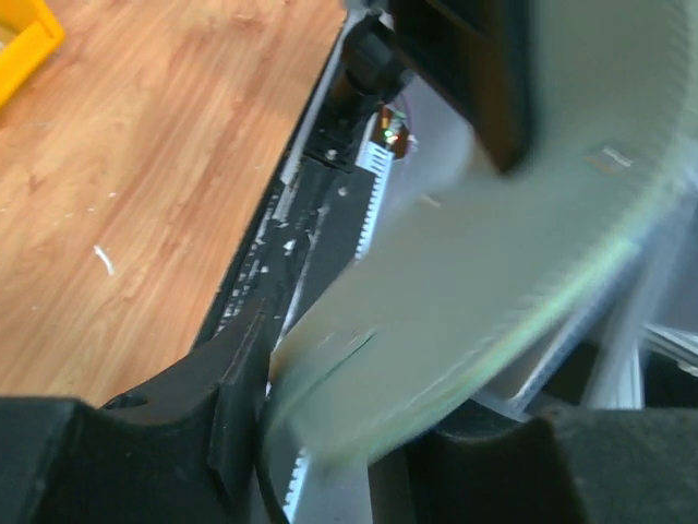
Prompt: Give an estimate of the distance between point (221, 310) and point (203, 212).
A: 4 in B: 2 in C: 9 in
Response: A: 4 in

Prompt: How far does the camera sit from point (203, 212)?
A: 72 in B: 20 in C: 30 in D: 47 in
Response: B: 20 in

Prompt: Point (221, 310) — depth?
A: 58 in B: 11 in C: 33 in D: 19 in
Response: D: 19 in

Prompt: Distance of point (35, 31) relative to point (668, 34)?
A: 21 in B: 43 in C: 61 in D: 30 in
Response: A: 21 in

Prompt: Need depth of point (152, 163) from the camera.
A: 8 in B: 30 in C: 13 in D: 19 in
Response: D: 19 in

Prompt: How far away does point (280, 33) sit from the point where this was shot?
A: 244 in B: 54 in C: 115 in D: 25 in
Response: D: 25 in

Prompt: Estimate, in the real 3D scene, the distance from point (280, 33) to point (331, 269).
A: 7 in B: 3 in C: 2 in D: 14 in
Response: D: 14 in

